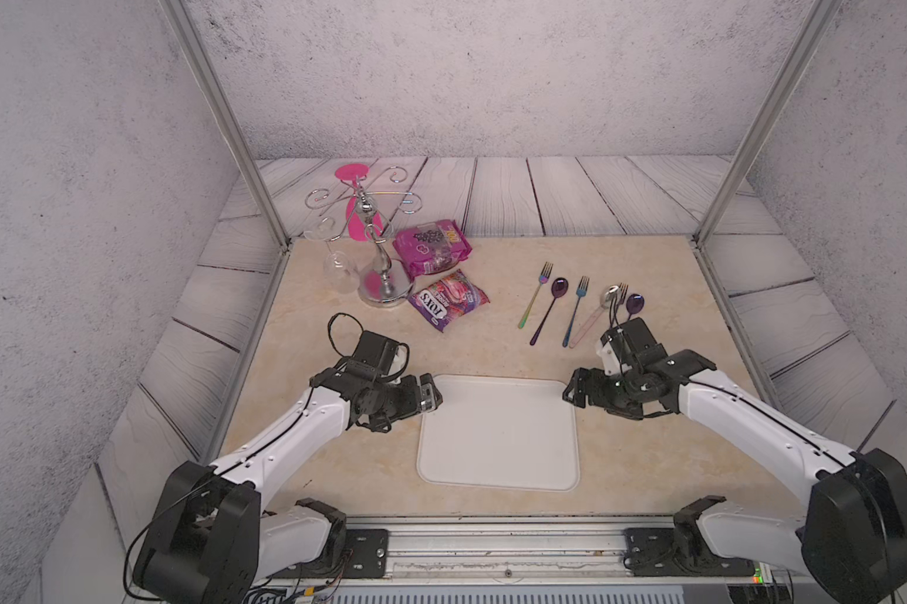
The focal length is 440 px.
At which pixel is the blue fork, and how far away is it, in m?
(583, 285), 1.126 m
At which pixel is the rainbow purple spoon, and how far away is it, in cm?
(559, 288), 110.9 cm
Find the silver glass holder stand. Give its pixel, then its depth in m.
(384, 282), 1.119 m
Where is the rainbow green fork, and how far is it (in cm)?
(543, 278), 114.5 cm
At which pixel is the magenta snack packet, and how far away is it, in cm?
(437, 245), 113.3 cm
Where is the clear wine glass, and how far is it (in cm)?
(341, 274), 94.5 cm
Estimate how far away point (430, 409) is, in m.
0.767
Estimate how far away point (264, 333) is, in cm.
104.6
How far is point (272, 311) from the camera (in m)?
1.091
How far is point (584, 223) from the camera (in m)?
1.243
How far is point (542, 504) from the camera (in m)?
0.800
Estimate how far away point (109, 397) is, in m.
0.671
